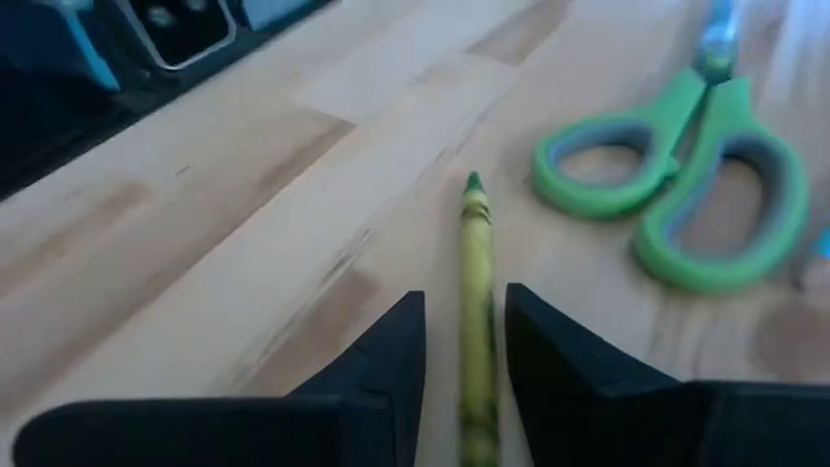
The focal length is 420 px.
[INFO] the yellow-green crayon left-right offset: Right by 3 mm.
